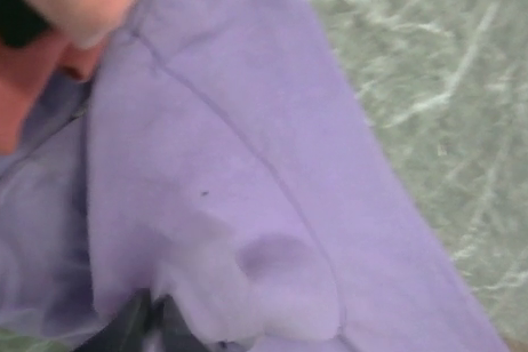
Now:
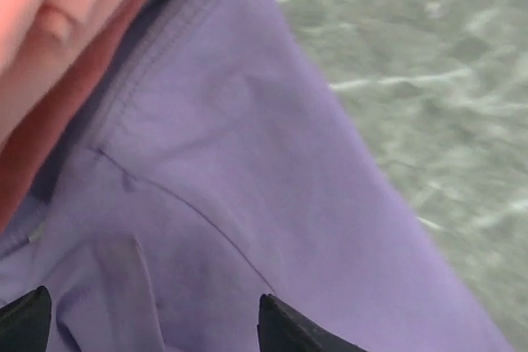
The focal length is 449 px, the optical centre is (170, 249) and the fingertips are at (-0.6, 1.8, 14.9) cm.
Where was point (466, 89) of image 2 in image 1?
[380, 9]
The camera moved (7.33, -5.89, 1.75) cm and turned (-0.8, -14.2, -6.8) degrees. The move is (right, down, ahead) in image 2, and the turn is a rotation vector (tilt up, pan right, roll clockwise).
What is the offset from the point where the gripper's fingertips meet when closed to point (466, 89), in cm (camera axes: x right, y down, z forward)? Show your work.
Same point in image 1: (380, 9)
Lens distortion: small
Without the rotation = (380, 9) rotated by (0.8, 14.2, 6.8) degrees = (575, -4)
Shift in x = 575 − 466 = 109 px
Pixels from centre = 575 − 170 = 405 px
Depth = (focal length × move right − pixels from centre × move ahead) ÷ shift = (449 × 7.33 − 405 × 1.75) ÷ 109 = (3291.17 − 708.75) ÷ 109 = 2582.42 ÷ 109 = 23.7 cm
Right of the camera ≈ 15.9 cm
Down from the camera ≈ -8.6 cm
Offset = (right, down, depth) − fingertips = (15.9, -8.6, 23.7) − (-0.6, 1.8, 14.9) = (16.5, -10.4, 8.8) cm
Between the fingers? no
